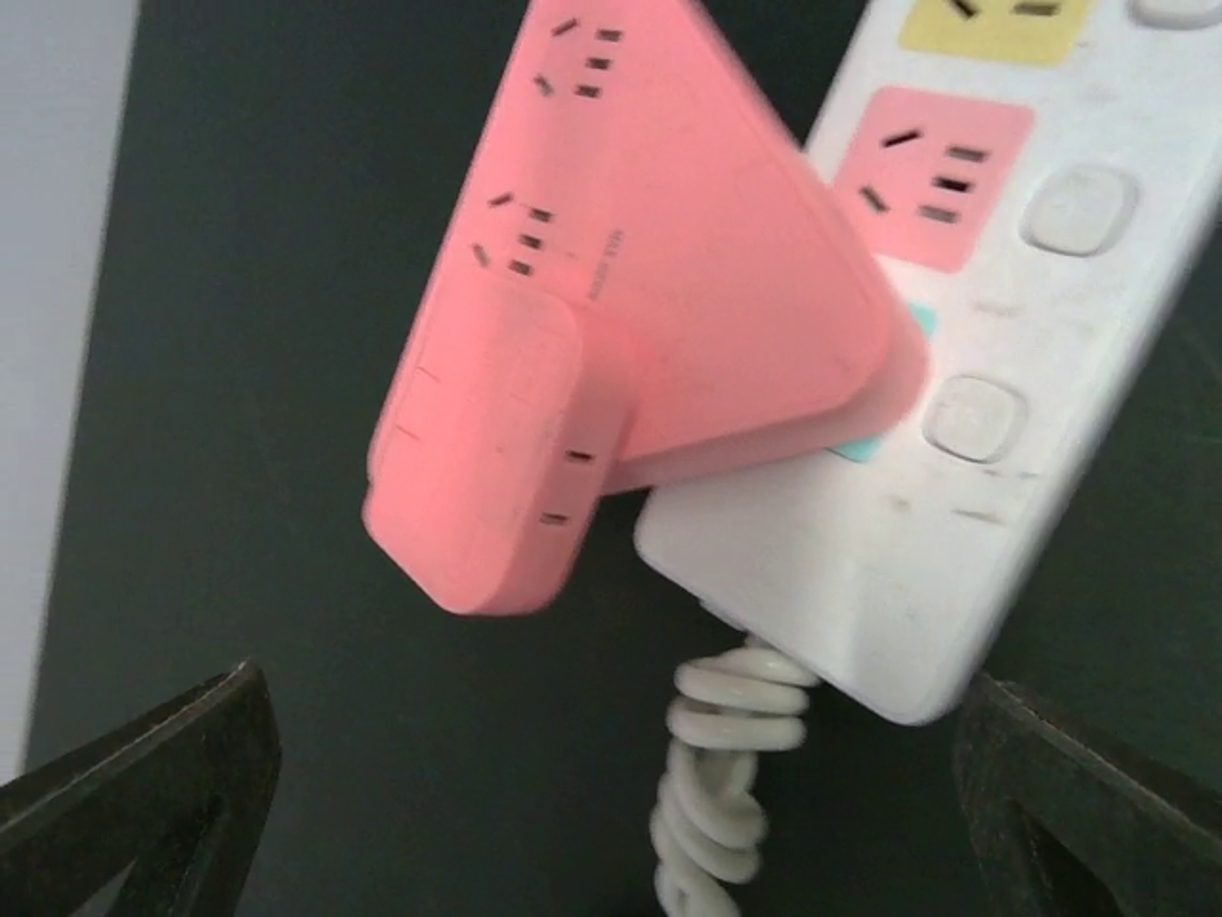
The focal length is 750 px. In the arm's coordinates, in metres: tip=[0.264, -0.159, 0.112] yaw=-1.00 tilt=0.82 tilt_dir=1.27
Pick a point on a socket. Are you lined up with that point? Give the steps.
Socket: at (930, 157)
Spot straight below the gripper: (821, 667)
Gap right in the image ≈ 0.027 m
Gap up in the image ≈ 0.104 m
Image right, in the arm's axes = (cos(yaw), sin(yaw)) = (cos(-1.00), sin(-1.00)) = (0.540, -0.841)
Image up, in the arm's axes = (-sin(yaw), cos(yaw)) = (0.841, 0.540)
Move = gap right · image right + gap up · image up = 0.027 · (0.540, -0.841) + 0.104 · (0.841, 0.540) = (0.102, 0.033) m
Goal = tip + move = (0.264, -0.159) + (0.102, 0.033) = (0.366, -0.126) m
Length of the move = √(0.102² + 0.033²) = 0.107 m
Lined up (within 0.02 m)? 0.107 ≥ 0.02, so no
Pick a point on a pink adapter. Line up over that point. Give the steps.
Pink adapter: at (659, 306)
Spot straight below the gripper: (821, 667)
Gap right in the image ≈ -0.019 m
Gap up in the image ≈ 0.072 m
Image right, in the arm's axes = (cos(yaw), sin(yaw)) = (cos(-1.00), sin(-1.00)) = (0.540, -0.841)
Image up, in the arm's axes = (-sin(yaw), cos(yaw)) = (0.841, 0.540)
Move = gap right · image right + gap up · image up = -0.019 · (0.540, -0.841) + 0.072 · (0.841, 0.540) = (0.050, 0.055) m
Goal = tip + move = (0.264, -0.159) + (0.050, 0.055) = (0.314, -0.104) m
Length of the move = √(0.050² + 0.055²) = 0.074 m
Lined up before the move (within 0.02 m)? 0.074 ≥ 0.02, so no
